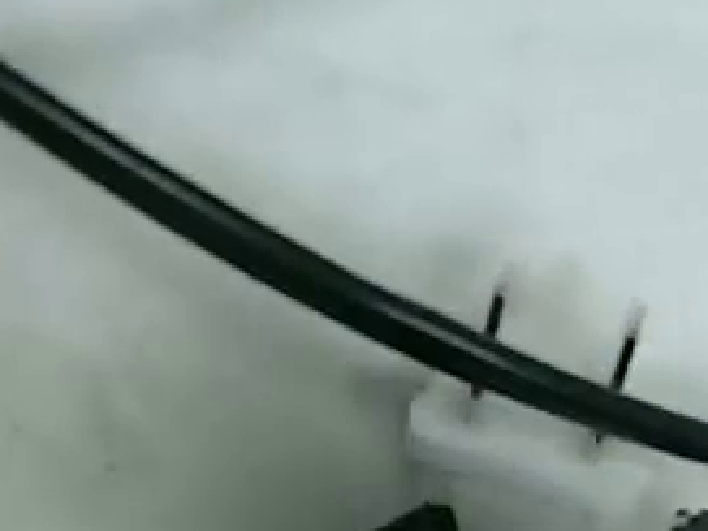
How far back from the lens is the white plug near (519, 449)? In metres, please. 0.117 metres
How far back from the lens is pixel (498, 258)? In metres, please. 0.113 metres
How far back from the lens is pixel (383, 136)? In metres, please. 0.110 metres
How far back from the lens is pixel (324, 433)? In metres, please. 0.122 metres
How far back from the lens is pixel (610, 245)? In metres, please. 0.111 metres
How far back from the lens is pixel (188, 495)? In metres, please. 0.128 metres
